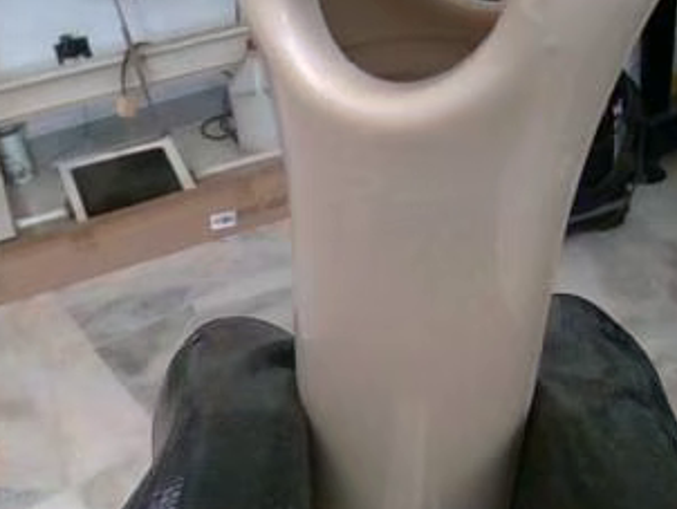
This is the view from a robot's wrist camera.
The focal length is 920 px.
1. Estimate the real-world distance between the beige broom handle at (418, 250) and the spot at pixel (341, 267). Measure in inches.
About 0.3 inches.
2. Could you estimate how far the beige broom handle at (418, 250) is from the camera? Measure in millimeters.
Roughly 66 millimeters from the viewpoint.
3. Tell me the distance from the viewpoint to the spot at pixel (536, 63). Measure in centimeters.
6.1 centimeters from the camera.
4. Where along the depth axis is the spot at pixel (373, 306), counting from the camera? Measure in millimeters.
The camera is 70 millimeters from the spot at pixel (373, 306).
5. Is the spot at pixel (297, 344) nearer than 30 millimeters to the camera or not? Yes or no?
no
